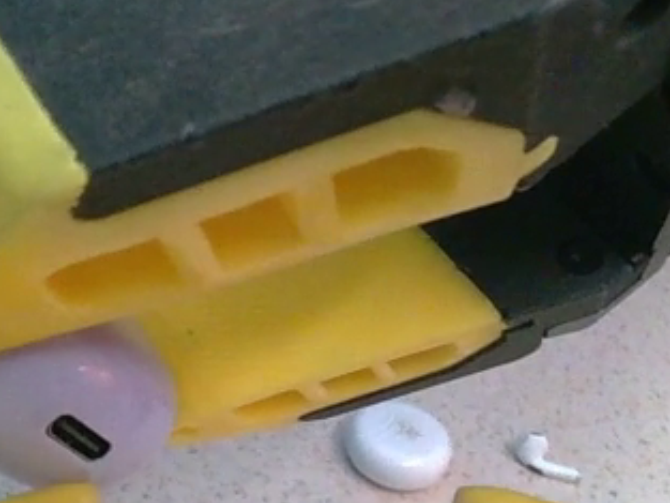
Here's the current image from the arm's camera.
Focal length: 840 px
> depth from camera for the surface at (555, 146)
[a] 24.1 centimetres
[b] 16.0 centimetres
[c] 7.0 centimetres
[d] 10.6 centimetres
c
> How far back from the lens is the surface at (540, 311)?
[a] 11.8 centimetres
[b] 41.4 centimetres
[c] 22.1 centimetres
a
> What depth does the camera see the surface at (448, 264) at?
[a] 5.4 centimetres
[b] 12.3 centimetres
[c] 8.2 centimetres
b
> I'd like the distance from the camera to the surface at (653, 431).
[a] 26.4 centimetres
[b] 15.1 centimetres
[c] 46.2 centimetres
c
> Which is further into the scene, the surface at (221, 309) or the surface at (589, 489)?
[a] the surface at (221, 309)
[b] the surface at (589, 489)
b
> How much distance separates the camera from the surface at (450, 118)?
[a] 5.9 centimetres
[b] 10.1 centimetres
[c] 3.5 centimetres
a
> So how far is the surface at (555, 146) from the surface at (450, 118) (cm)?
1.5 centimetres.
